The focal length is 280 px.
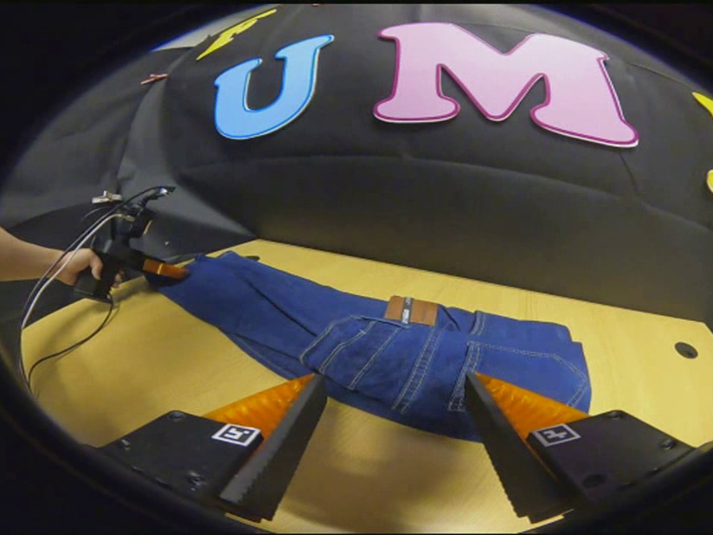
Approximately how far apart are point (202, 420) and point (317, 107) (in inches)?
19.49

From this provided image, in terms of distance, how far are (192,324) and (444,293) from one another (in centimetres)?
39.1

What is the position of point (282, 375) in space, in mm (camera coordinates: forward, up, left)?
(264, -127, 81)

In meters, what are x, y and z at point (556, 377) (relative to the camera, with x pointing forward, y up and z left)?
(0.200, -0.125, -0.195)

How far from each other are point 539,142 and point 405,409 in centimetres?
39.7

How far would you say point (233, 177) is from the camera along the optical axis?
0.585 meters

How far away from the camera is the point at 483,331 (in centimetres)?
31.3

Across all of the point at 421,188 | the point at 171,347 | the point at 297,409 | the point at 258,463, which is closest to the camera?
the point at 258,463

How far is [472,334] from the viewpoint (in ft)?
0.978

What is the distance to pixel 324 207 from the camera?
0.524 m

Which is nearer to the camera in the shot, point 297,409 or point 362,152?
point 297,409

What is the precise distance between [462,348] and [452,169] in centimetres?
28.3

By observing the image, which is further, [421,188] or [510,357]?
[421,188]

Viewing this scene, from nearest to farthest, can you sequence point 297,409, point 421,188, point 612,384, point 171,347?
1. point 297,409
2. point 612,384
3. point 171,347
4. point 421,188

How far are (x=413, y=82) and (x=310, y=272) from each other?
403 millimetres

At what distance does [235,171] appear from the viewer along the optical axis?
0.571m

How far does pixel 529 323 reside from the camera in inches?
12.36

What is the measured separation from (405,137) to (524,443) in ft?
1.397

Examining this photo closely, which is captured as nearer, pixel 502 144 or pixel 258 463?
pixel 258 463

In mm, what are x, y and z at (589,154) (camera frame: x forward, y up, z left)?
(240, 180, -303)

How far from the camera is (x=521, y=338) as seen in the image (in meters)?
0.283

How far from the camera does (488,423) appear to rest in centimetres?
9.6

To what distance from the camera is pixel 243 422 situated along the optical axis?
0.302ft
